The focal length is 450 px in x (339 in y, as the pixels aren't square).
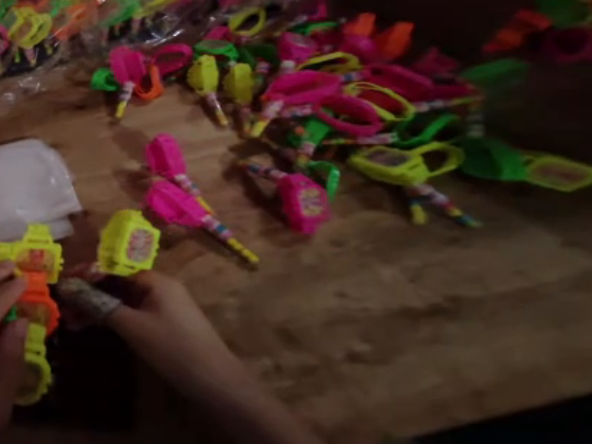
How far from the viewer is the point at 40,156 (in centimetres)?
40.9

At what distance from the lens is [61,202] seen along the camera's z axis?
1.292 feet

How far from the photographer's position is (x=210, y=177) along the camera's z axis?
47.3 centimetres

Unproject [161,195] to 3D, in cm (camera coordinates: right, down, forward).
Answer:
(-9.9, -2.2, 41.7)

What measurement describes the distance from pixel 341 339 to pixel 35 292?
0.774ft

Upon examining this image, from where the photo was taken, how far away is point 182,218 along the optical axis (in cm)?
43.2

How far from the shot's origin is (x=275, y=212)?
0.47 meters

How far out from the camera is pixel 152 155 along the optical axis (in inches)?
17.20

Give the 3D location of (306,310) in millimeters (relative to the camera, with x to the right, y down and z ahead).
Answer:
(4, 86, 430)

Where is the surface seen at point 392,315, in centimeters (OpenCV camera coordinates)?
(5.7, 8.5, 45.1)

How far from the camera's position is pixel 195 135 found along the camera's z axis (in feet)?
1.63

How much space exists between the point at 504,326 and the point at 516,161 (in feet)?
0.56

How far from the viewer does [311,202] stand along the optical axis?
0.45 meters

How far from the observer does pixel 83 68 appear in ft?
1.65
